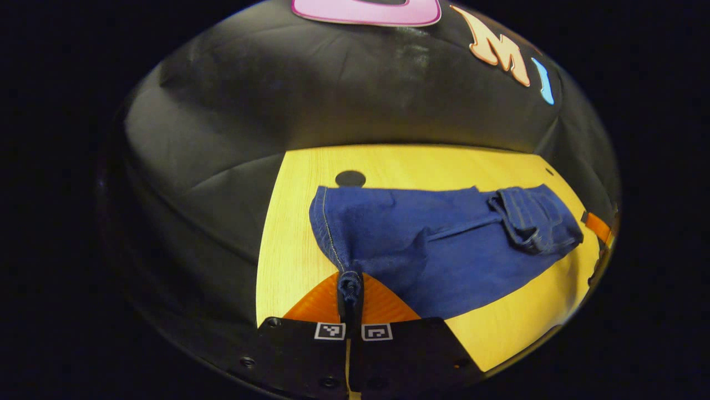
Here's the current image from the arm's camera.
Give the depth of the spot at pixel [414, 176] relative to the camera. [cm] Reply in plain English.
In camera coordinates, the spot at pixel [414, 176] has a depth of 16.7 centimeters.
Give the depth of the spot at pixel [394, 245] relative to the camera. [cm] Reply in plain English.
In camera coordinates, the spot at pixel [394, 245] has a depth of 12.1 centimeters.
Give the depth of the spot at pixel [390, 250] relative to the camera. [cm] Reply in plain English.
In camera coordinates, the spot at pixel [390, 250] has a depth of 11.9 centimeters.
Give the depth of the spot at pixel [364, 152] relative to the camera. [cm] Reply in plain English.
In camera coordinates, the spot at pixel [364, 152] has a depth of 19.2 centimeters.
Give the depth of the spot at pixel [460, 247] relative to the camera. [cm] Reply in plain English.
In camera coordinates, the spot at pixel [460, 247] has a depth of 12.1 centimeters.
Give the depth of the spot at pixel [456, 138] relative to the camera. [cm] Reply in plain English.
In camera coordinates, the spot at pixel [456, 138] has a depth of 20.1 centimeters.
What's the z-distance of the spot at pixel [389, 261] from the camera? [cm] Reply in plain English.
From the lens, the spot at pixel [389, 261] is about 11.3 centimeters away.
